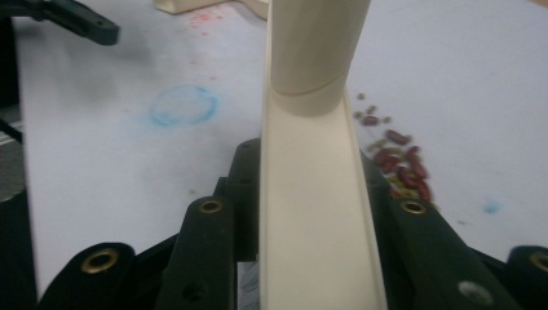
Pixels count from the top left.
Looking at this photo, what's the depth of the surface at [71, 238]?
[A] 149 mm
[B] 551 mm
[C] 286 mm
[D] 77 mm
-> A
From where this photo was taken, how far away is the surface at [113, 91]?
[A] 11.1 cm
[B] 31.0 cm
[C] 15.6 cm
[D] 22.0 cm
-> D
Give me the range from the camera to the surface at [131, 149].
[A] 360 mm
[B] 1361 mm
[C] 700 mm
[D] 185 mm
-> D
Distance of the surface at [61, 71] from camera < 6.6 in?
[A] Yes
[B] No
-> B
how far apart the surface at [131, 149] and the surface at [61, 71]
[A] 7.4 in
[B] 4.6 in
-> B
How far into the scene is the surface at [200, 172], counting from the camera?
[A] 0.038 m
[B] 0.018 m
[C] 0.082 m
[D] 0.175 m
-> D
